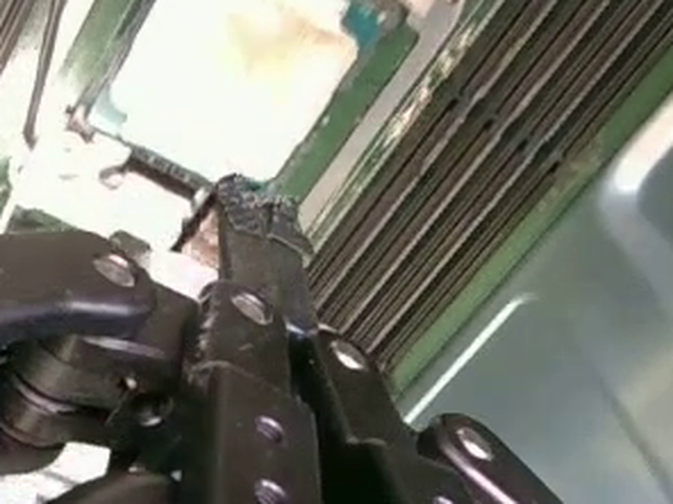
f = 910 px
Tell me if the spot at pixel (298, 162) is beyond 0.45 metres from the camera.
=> No
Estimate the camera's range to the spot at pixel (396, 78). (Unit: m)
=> About 0.210 metres.
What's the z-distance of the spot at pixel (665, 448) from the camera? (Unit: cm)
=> It's about 18.0 centimetres away.
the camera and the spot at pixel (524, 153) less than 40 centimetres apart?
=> Yes
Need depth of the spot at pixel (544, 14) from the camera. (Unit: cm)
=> It's roughly 20.8 centimetres from the lens.
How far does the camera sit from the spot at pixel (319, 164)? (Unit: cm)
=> Somewhere near 21.6 centimetres.
